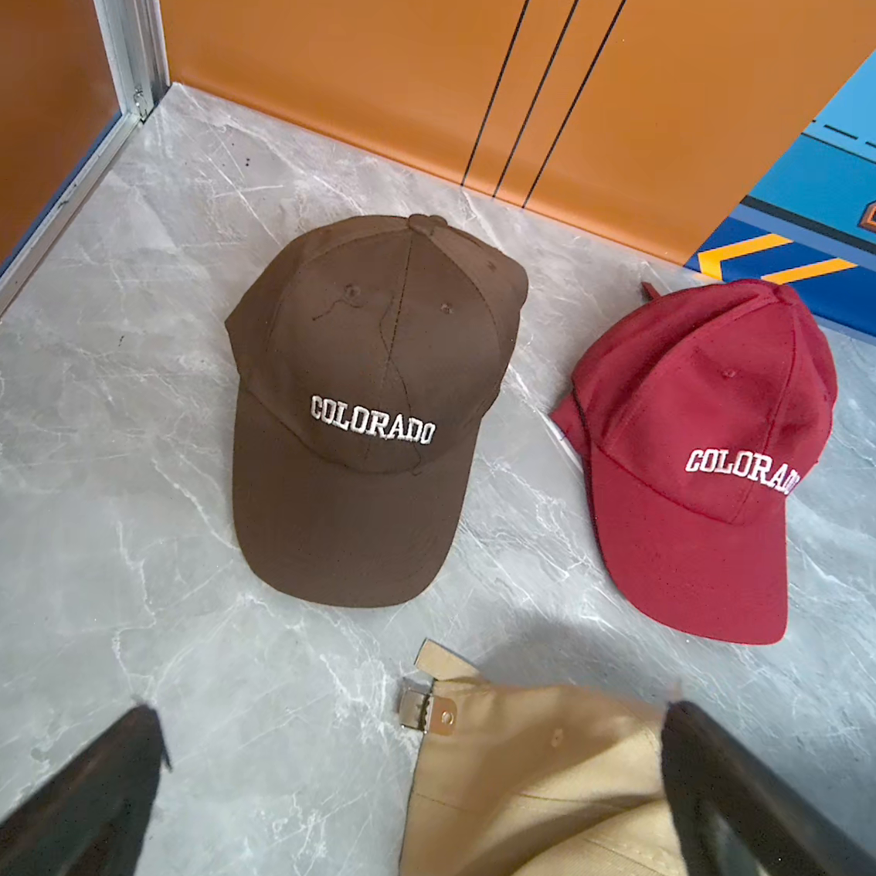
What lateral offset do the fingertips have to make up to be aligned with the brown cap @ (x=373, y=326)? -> 2.3 centimetres left or so.
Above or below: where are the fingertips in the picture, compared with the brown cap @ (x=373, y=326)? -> The fingertips appear below the brown cap @ (x=373, y=326) in the picture.
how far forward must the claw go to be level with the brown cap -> Estimated 21.6 centimetres.
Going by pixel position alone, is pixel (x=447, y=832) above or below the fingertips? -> Pixel (x=447, y=832) appears below the fingertips in the 2D image.
